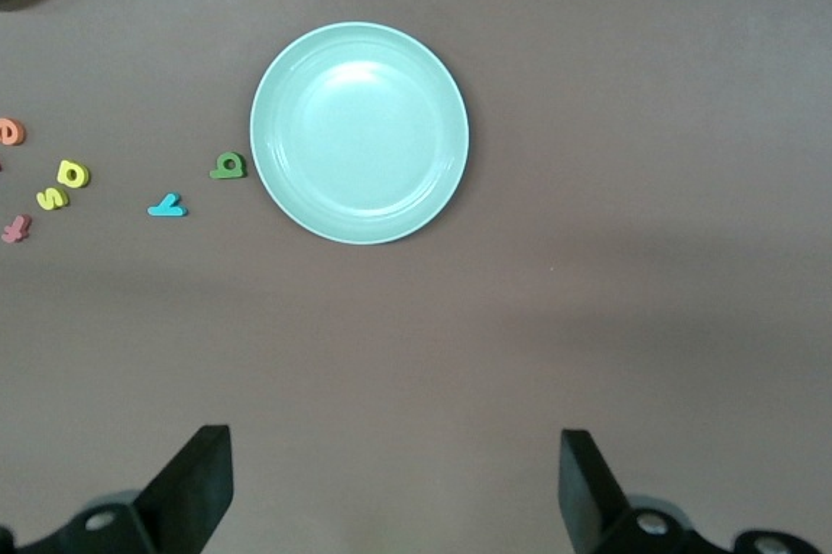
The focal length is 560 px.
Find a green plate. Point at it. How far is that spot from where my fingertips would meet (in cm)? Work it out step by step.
Where the fingertips would meet: pixel (400, 441), depth ≈ 16.4 cm
Green plate: pixel (359, 132), depth ≈ 52.8 cm
Forward = object depth - fingertip depth = 52.8 - 16.4 = 36.4 cm
Right of the fingertips ≈ -6.3 cm
Down from the fingertips ≈ -15.9 cm
Total distance = √(forward² + right² + down²) = √(36.4² + (-6.3)² + (-15.9)²) = 40.2 cm
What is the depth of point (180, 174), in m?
0.547
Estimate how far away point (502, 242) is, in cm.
55.3
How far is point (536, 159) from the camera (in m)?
0.532
